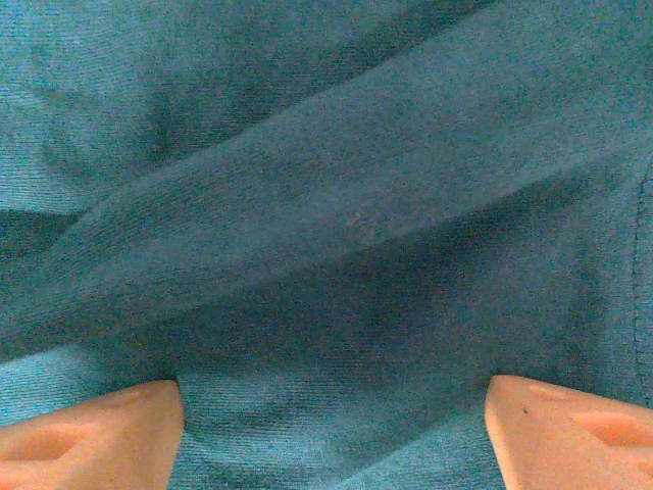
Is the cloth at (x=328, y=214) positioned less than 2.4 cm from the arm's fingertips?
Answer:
no
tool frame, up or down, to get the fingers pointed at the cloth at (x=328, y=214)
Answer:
up
